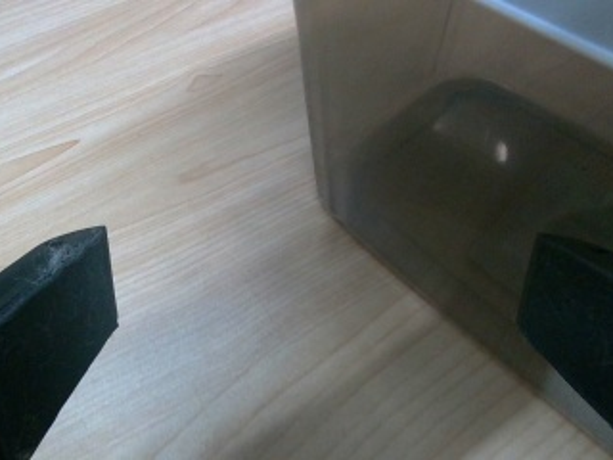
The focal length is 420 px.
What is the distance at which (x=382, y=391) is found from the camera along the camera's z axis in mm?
145

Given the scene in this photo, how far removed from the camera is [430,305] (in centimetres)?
16.2

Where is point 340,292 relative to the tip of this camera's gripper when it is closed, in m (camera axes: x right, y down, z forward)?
(0.011, 0.017, 0.051)

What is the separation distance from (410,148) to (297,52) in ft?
0.493

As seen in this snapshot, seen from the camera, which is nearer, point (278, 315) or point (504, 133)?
point (504, 133)

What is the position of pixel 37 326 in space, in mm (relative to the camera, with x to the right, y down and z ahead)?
(-42, 15, 61)

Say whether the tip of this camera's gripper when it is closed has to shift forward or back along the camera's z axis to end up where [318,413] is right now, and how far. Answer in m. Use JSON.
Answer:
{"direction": "forward", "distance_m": 0.028}

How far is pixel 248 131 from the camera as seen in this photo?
8.22 inches

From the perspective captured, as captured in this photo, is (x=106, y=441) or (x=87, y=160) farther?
(x=87, y=160)

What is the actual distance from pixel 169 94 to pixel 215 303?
5.00 inches

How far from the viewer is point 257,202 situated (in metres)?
0.187

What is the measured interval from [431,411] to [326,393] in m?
0.036

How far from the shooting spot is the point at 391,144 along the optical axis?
125mm

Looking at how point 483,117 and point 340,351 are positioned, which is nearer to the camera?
point 483,117

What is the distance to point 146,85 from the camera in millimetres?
228

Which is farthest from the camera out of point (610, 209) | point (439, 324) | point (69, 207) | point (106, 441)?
point (69, 207)

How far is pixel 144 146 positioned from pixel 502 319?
0.174 meters

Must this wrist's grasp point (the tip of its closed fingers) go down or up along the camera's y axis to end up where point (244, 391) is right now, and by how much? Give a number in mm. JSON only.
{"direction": "down", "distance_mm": 49}

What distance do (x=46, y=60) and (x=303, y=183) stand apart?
182 millimetres

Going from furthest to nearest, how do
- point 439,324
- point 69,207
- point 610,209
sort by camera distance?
point 69,207 → point 439,324 → point 610,209

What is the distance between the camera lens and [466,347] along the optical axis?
154mm

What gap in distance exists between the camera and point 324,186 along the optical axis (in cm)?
17.7

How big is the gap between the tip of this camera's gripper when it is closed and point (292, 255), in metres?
0.059

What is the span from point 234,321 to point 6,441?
0.104 m

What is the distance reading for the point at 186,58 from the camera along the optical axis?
0.788ft

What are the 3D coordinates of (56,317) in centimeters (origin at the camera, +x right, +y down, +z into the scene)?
(-4.1, 1.4, 6.6)

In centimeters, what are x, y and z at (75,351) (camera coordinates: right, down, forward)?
(-4.1, 2.2, 7.0)
